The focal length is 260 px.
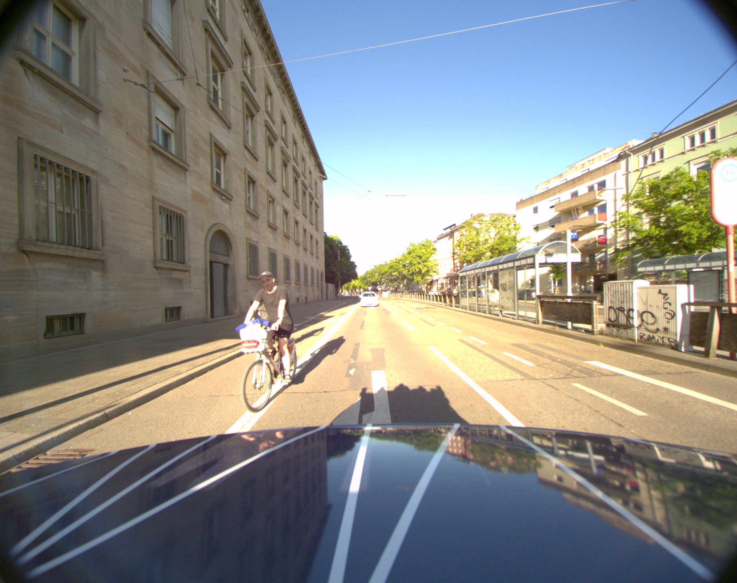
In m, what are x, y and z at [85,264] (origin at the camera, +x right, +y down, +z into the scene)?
(-7.38, -0.76, 6.72)

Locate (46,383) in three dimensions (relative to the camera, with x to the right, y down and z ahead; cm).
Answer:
(-576, 158, 461)

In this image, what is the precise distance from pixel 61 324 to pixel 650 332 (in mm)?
13877

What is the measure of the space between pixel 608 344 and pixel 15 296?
13544 millimetres

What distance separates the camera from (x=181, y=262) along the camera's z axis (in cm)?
1017

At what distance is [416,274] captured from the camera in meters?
67.7

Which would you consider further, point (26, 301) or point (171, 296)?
point (171, 296)

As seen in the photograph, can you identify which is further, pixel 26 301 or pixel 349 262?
pixel 349 262

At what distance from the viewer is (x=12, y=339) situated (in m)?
5.36

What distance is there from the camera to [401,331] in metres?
10.4

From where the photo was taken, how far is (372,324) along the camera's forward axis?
12.8 meters

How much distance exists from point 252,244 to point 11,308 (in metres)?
11.3

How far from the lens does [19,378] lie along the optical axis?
483 centimetres

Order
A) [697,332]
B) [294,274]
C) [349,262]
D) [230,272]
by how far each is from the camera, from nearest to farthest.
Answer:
[697,332] < [230,272] < [294,274] < [349,262]

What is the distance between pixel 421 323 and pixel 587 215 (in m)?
33.5

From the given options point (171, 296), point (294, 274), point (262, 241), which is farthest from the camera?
point (294, 274)

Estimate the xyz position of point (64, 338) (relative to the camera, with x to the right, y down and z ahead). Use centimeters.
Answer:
(-746, 107, 633)

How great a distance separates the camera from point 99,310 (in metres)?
7.09

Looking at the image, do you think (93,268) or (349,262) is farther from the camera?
(349,262)

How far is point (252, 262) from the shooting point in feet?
53.1

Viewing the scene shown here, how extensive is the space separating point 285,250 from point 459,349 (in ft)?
62.0

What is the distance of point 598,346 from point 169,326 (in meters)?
13.4

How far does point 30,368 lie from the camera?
213 inches
